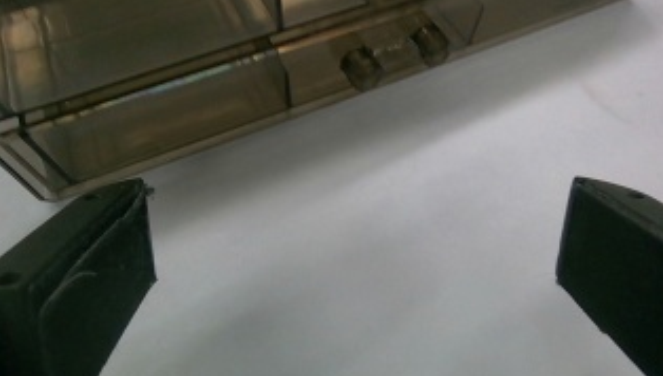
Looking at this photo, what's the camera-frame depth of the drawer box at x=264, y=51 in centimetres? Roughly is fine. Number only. 13
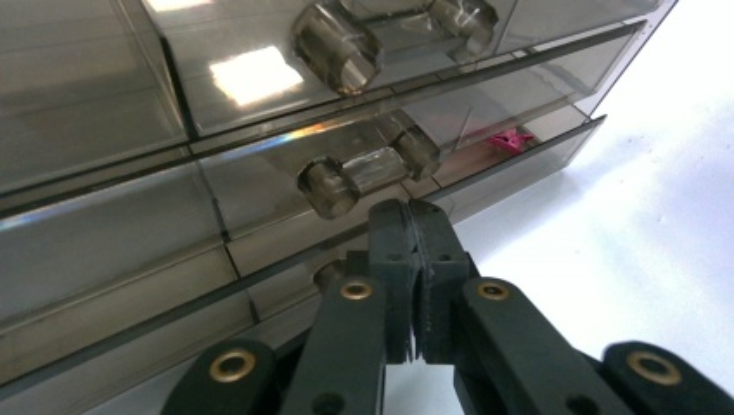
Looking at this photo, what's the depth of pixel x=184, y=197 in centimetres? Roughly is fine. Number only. 7
